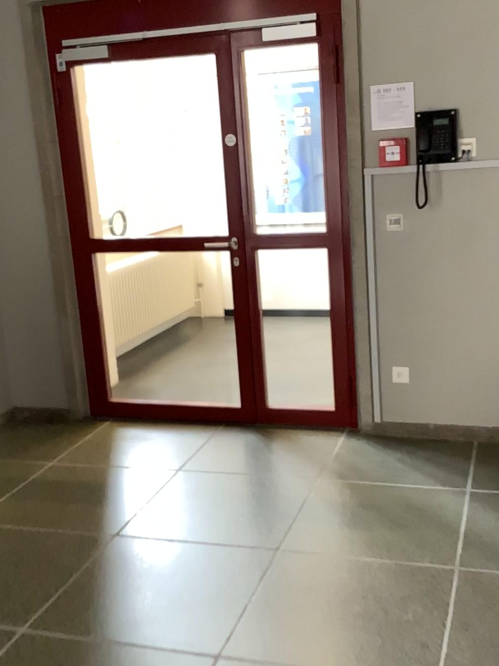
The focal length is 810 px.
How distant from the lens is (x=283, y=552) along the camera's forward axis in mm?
3245

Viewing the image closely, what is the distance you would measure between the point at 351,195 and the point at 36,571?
7.63 feet

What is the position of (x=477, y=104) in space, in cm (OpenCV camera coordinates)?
(109, -110, 384)

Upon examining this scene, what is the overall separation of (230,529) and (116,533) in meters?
0.48

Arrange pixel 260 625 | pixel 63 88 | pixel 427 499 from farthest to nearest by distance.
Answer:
pixel 63 88
pixel 427 499
pixel 260 625

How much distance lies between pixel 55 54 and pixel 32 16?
9.1 inches

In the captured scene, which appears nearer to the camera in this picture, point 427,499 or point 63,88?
point 427,499

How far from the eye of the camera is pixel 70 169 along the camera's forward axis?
4.70 meters

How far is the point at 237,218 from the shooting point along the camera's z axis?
4.45 m

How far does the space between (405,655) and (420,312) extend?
2.02m

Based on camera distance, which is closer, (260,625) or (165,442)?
(260,625)

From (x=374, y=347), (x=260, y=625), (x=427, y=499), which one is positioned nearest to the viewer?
(x=260, y=625)

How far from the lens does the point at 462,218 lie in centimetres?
400

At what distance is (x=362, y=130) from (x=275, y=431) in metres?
1.70

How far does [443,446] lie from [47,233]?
2544 millimetres

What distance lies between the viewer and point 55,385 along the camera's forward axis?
500 centimetres

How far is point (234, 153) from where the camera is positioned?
14.2 ft

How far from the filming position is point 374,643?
2625 millimetres

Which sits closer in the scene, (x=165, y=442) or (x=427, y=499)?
(x=427, y=499)

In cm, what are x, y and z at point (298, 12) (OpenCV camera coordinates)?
(25, -161, 404)

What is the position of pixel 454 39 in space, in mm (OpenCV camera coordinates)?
(973, -1393, 3793)

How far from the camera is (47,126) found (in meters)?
4.62

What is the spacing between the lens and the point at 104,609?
2.93m
